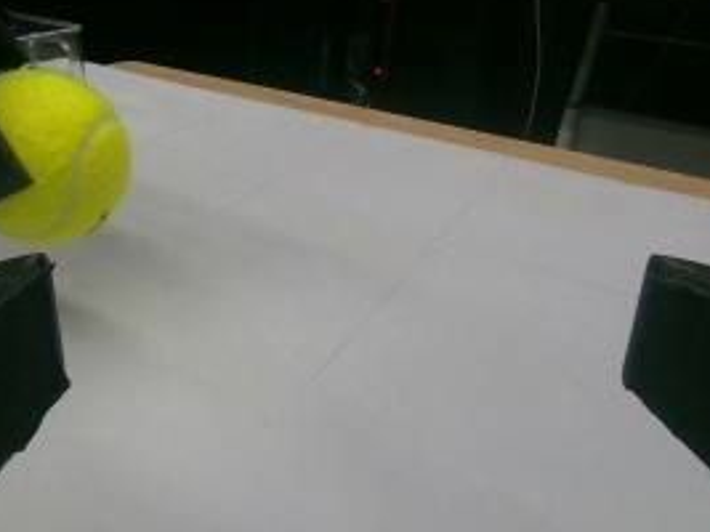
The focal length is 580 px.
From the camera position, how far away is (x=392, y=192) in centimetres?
37.3

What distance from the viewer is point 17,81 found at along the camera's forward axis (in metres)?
0.188

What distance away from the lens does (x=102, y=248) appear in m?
0.291

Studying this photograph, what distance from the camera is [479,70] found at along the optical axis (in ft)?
5.097

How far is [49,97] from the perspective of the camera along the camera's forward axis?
188 mm

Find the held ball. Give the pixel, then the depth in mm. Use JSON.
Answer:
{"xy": [51, 150], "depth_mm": 186}

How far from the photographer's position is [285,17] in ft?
4.463

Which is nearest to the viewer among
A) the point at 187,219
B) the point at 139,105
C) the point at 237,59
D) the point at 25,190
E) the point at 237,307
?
the point at 25,190

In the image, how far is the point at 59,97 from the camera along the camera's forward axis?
19.0cm

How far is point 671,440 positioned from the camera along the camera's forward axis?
0.216 meters

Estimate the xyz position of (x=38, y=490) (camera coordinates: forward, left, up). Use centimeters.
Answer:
(17.0, 9.8, -7.0)

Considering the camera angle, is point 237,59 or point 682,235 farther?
point 237,59

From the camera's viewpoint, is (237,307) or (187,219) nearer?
(237,307)

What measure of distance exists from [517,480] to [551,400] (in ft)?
0.145

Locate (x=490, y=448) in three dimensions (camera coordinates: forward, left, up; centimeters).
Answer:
(20.5, -4.6, -6.3)

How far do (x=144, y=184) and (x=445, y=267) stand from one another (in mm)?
195

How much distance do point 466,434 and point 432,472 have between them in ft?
0.074

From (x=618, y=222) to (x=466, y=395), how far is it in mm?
193
